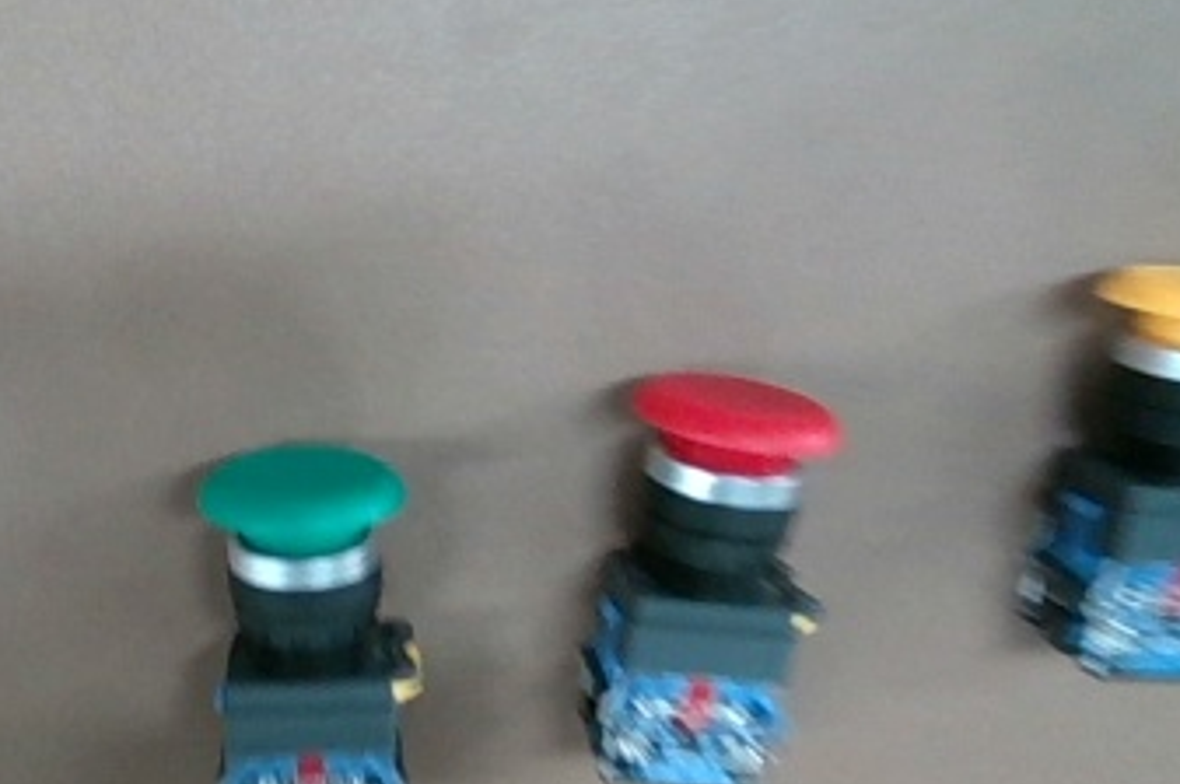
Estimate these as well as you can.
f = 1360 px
Prompt: Would the green-capped button located at 306,495 be narrow enough for fingers opened to 5 centimeters? Return JSON.
Response: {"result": true}

Prompt: Could you work out how the red-capped button located at 733,425 must move to reach the green-capped button located at 306,495, in terms of the camera's left/right, up/down and forward/back? Measure in cm. Positive means right and up and forward. Return JSON.
Response: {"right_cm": -7.6, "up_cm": -1.2, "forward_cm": 0.5}

